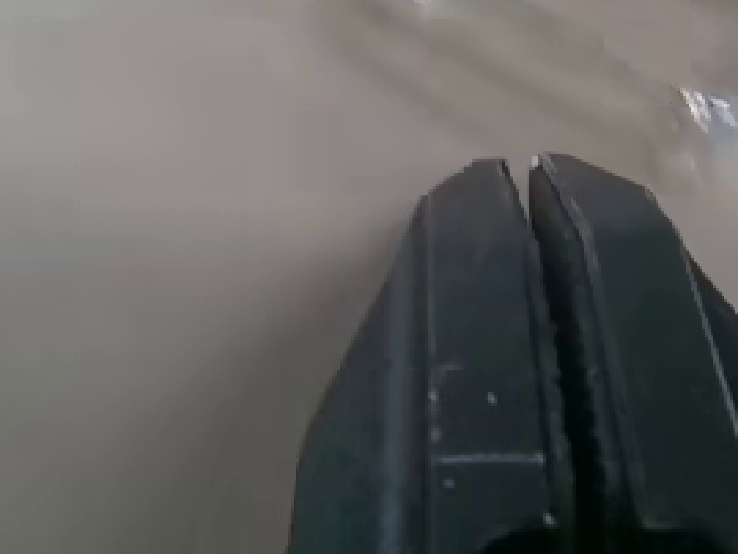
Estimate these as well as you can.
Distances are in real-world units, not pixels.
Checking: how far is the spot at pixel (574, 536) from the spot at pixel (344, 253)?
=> 6.3 cm
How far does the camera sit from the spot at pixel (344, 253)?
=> 12.1 cm
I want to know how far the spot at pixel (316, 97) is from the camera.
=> 10.9 cm
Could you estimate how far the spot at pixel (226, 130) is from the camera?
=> 12.3 cm
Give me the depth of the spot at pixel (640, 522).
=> 5.9 cm
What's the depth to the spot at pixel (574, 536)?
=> 6.2 cm
